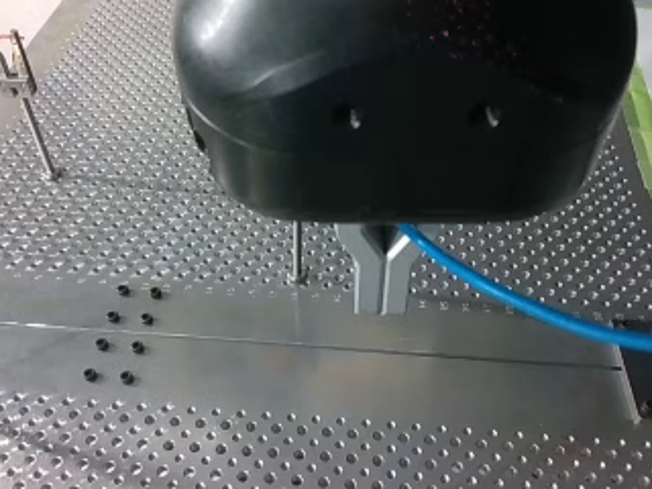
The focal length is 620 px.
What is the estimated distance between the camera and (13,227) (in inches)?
24.83

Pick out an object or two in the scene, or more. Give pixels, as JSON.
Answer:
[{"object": "blue cable", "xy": [524, 300]}]

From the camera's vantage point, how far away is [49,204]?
0.654m

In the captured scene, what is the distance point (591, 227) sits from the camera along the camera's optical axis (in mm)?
649

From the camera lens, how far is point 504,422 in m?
0.491

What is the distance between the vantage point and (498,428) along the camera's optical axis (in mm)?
488

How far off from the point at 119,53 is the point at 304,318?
1.710 ft

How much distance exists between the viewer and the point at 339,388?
20.07 inches

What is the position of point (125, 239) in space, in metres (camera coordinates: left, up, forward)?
(0.201, 0.005, 0.622)

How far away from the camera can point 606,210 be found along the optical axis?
0.666 m

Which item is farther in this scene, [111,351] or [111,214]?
[111,214]

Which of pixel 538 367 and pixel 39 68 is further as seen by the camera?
pixel 39 68

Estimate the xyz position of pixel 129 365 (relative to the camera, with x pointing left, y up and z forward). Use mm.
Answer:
(165, -102, 521)

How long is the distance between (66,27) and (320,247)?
565 mm

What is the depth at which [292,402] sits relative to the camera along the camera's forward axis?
1.640 ft

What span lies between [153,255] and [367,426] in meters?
0.270

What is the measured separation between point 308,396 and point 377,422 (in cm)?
6.0

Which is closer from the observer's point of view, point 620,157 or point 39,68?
point 620,157
